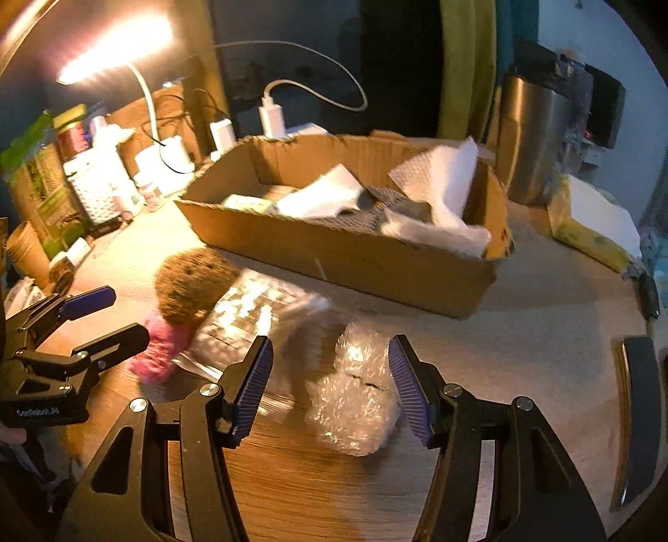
Operator: Where in the image do you see the brown plush, and how far from the camera (in cm)?
Robot: (190, 288), 15 cm
Operator: At which pixel can you see the open cardboard box, and how far away, in cm?
Robot: (334, 254), 16 cm
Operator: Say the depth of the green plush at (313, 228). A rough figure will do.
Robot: green plush not found
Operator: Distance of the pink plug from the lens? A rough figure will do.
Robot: not found
